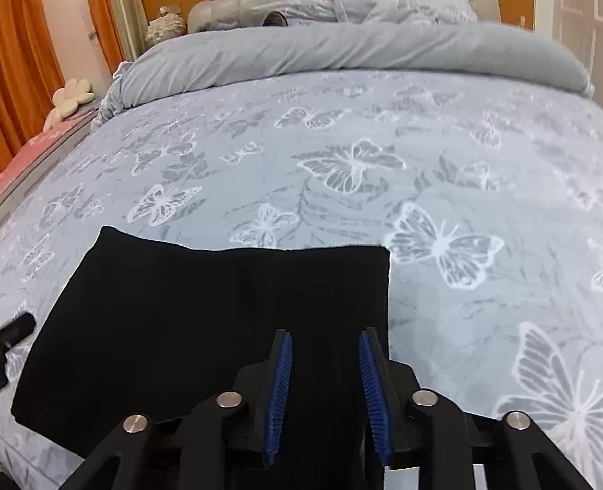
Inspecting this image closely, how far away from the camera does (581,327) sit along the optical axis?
0.582ft

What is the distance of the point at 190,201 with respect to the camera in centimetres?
40.7

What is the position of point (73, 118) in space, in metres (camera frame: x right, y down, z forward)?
(-1.570, -0.880, 1.601)

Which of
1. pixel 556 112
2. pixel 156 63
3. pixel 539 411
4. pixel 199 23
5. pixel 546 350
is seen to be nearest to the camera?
pixel 539 411

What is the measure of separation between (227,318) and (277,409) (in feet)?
0.440

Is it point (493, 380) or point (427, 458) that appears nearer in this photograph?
point (427, 458)

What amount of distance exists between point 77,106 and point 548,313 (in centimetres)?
257.2

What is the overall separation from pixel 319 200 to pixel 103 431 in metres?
0.308

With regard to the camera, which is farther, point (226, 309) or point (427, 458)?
point (226, 309)

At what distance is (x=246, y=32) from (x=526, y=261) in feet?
3.786

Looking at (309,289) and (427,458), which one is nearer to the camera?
(427,458)

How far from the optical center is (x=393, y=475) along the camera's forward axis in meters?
0.146

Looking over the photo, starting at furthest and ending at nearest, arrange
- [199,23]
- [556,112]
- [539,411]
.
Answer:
[199,23], [556,112], [539,411]

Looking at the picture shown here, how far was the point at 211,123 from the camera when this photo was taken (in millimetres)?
633

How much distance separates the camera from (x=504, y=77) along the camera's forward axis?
0.670 meters

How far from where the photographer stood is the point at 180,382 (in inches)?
7.01

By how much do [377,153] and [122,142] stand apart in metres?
0.670

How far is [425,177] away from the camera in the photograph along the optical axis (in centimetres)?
35.3

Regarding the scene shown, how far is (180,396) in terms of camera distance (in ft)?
0.563

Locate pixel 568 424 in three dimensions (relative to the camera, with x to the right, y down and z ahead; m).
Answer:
(0.184, 0.123, 0.131)

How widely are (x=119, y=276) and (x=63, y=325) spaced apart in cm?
7.4

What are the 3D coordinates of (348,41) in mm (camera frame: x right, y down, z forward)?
(124, -595, 773)

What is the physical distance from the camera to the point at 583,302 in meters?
0.192
